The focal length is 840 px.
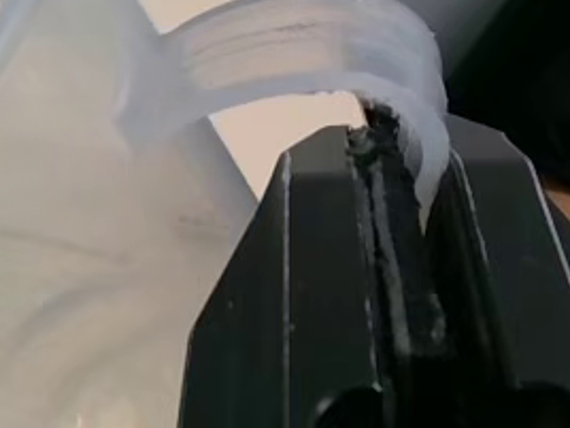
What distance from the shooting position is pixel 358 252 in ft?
0.22

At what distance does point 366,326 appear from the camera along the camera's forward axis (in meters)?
0.06

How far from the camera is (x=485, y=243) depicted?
0.212 feet

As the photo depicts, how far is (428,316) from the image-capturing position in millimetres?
65

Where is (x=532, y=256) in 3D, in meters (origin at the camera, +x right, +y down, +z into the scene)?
(0.019, 0.003, 0.065)

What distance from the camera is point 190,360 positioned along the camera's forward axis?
0.214 feet

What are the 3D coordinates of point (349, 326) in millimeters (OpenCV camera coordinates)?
(5, 8, 61)

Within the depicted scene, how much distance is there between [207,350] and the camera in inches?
2.53

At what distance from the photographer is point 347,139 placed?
3.17 inches

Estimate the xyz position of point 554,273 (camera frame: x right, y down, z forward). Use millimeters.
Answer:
(21, 5, 64)

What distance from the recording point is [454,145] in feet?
0.25

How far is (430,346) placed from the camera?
63 mm
